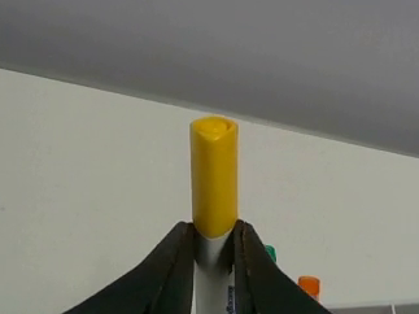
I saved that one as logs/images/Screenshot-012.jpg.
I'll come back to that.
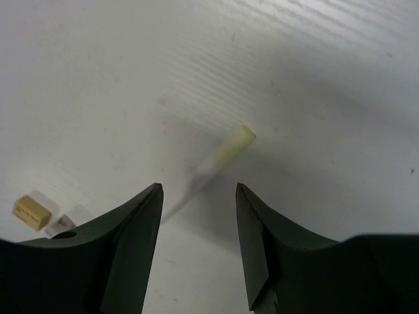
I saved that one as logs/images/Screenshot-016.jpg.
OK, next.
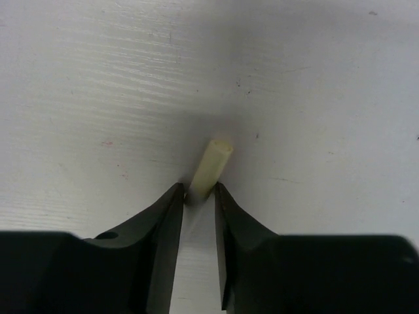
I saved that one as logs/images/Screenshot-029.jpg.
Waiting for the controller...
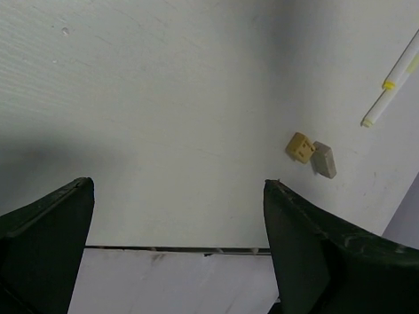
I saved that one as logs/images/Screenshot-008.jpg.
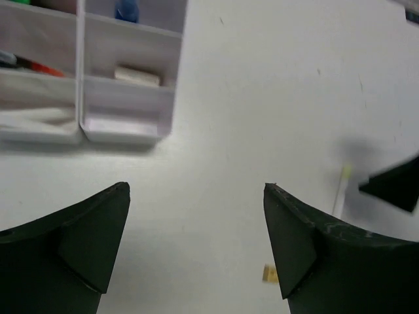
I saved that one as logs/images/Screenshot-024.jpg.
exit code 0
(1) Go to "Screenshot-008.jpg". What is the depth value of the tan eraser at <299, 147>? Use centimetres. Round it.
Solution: Roughly 36 cm
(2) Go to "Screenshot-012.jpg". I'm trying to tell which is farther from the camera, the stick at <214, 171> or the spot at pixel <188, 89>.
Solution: The spot at pixel <188, 89>
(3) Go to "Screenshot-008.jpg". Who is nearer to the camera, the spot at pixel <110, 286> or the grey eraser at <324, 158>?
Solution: The spot at pixel <110, 286>
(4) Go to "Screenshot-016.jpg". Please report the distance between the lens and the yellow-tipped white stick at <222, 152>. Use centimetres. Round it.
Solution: Roughly 17 cm
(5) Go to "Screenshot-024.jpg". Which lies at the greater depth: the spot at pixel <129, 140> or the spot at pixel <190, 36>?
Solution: The spot at pixel <190, 36>
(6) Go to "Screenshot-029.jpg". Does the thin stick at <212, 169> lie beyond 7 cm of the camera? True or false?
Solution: True
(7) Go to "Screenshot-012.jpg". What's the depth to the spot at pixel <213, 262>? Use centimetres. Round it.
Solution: Roughly 14 cm
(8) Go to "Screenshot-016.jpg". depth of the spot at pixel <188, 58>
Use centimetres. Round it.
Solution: Roughly 16 cm
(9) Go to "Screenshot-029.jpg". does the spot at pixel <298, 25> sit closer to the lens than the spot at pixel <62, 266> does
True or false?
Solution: False
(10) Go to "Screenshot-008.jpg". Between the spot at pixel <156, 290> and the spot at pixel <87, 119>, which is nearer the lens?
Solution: The spot at pixel <87, 119>
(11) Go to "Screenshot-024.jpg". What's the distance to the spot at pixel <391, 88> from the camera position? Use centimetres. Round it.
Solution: Roughly 55 cm
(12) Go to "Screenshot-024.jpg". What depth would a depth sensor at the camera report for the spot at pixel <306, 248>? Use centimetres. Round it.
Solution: Roughly 8 cm
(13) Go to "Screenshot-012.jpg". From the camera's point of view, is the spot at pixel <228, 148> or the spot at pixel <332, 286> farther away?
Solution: The spot at pixel <332, 286>
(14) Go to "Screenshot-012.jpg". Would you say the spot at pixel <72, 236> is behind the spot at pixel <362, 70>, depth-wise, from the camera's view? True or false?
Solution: False
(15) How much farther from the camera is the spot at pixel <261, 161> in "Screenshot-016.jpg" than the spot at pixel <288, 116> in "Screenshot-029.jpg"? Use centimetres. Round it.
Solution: 5 cm
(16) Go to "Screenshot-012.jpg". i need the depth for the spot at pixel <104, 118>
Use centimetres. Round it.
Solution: Roughly 41 cm
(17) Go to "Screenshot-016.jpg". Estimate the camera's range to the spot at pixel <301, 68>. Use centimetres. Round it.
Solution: Roughly 14 cm
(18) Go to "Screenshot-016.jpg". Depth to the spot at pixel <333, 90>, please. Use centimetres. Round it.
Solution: Roughly 14 cm
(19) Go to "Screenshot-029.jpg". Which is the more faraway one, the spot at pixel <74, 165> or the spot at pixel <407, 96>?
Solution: The spot at pixel <74, 165>
